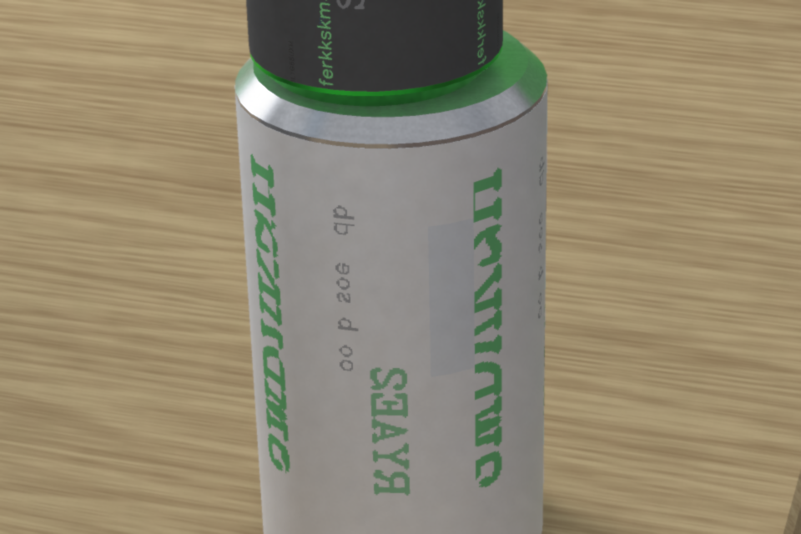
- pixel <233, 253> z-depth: 25 inches
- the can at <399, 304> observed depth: 17 inches
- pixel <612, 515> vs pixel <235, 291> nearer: pixel <612, 515>
